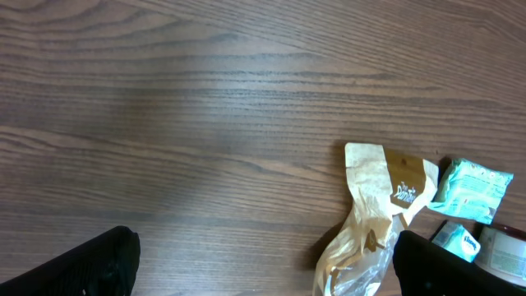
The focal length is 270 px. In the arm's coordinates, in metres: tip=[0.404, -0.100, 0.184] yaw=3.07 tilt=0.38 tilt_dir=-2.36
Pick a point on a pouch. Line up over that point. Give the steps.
Pouch: at (382, 197)
Spot straight below the gripper: (215, 150)
Error right in the image ≈ 0.164 m
Error up in the image ≈ -0.045 m
Image right, in the arm's axes = (cos(yaw), sin(yaw)) = (cos(3.07), sin(3.07)) = (-0.997, 0.072)
Image up, in the arm's axes = (-sin(yaw), cos(yaw)) = (-0.072, -0.997)
Move = error right × image right + error up × image up = 0.164 × (-0.997, 0.072) + (-0.045) × (-0.072, -0.997) = (-0.160, 0.057) m
Goal = tip + move = (0.404, -0.100) + (-0.160, 0.057) = (0.244, -0.043) m
Distance to move = √((-0.160)² + 0.057²) = 0.170 m
Lined up to begin with (within 0.02 m)? 0.170 ≥ 0.02, so no
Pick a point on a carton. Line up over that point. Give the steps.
Carton: at (456, 239)
Spot straight below the gripper: (215, 150)
Error right in the image ≈ 0.310 m
Error up in the image ≈ -0.127 m
Image right, in the arm's axes = (cos(yaw), sin(yaw)) = (cos(3.07), sin(3.07)) = (-0.997, 0.072)
Image up, in the arm's axes = (-sin(yaw), cos(yaw)) = (-0.072, -0.997)
Move = error right × image right + error up × image up = 0.310 × (-0.997, 0.072) + (-0.127) × (-0.072, -0.997) = (-0.300, 0.149) m
Goal = tip + move = (0.404, -0.100) + (-0.300, 0.149) = (0.104, 0.049) m
Distance to move = √((-0.300)² + 0.149²) = 0.335 m
Lined up to begin with (within 0.02 m)? 0.335 ≥ 0.02, so no
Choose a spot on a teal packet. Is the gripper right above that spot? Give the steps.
Teal packet: at (472, 188)
Spot straight below the gripper: (215, 150)
Error right in the image ≈ 0.321 m
Error up in the image ≈ -0.056 m
Image right, in the arm's axes = (cos(yaw), sin(yaw)) = (cos(3.07), sin(3.07)) = (-0.997, 0.072)
Image up, in the arm's axes = (-sin(yaw), cos(yaw)) = (-0.072, -0.997)
Move = error right × image right + error up × image up = 0.321 × (-0.997, 0.072) + (-0.056) × (-0.072, -0.997) = (-0.316, 0.079) m
Goal = tip + move = (0.404, -0.100) + (-0.316, 0.079) = (0.088, -0.021) m
Distance to move = √((-0.316)² + 0.079²) = 0.326 m
Lined up (within 0.02 m)? 0.326 ≥ 0.02, so no
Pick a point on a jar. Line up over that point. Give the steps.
Jar: at (505, 250)
Spot straight below the gripper: (215, 150)
Error right in the image ≈ 0.367 m
Error up in the image ≈ -0.137 m
Image right, in the arm's axes = (cos(yaw), sin(yaw)) = (cos(3.07), sin(3.07)) = (-0.997, 0.072)
Image up, in the arm's axes = (-sin(yaw), cos(yaw)) = (-0.072, -0.997)
Move = error right × image right + error up × image up = 0.367 × (-0.997, 0.072) + (-0.137) × (-0.072, -0.997) = (-0.356, 0.163) m
Goal = tip + move = (0.404, -0.100) + (-0.356, 0.163) = (0.048, 0.063) m
Distance to move = √((-0.356)² + 0.163²) = 0.392 m
Lined up to begin with (within 0.02 m)? 0.392 ≥ 0.02, so no
